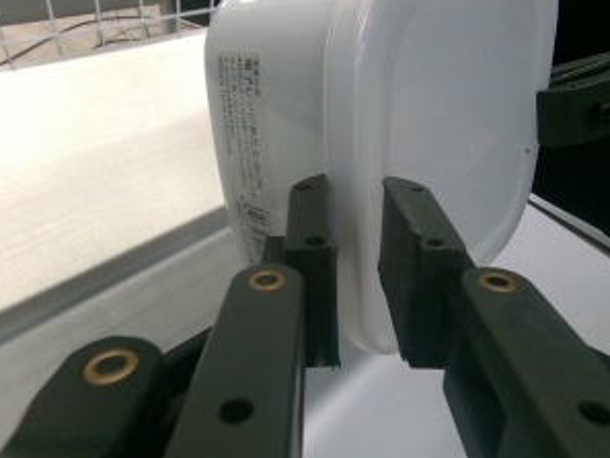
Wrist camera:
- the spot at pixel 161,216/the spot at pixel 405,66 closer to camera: the spot at pixel 405,66
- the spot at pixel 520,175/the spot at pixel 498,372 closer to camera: the spot at pixel 498,372
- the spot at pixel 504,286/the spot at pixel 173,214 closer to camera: the spot at pixel 504,286
